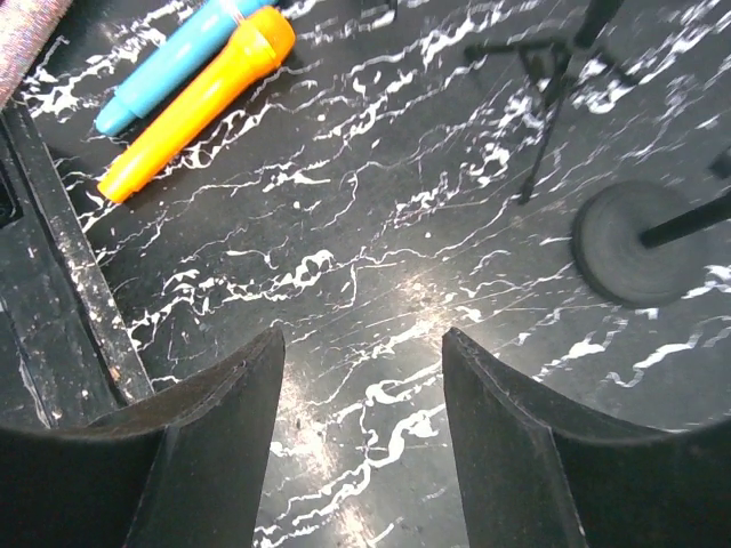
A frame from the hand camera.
From the lens, point (615, 70) is about 42.7cm away.
Point (105, 146) is at a depth of 44.5cm.
Taking point (206, 450) as the reference, point (416, 19) is farther away by 36.9cm.
The Euclidean distance from point (105, 146) to point (206, 450) measures 46.5cm.
distance from point (615, 70) to point (465, 94) is roughly 14.6cm
Measured from the camera, point (465, 94) is 43.2cm away.
In camera coordinates, point (402, 122) has a depth of 43.1cm.
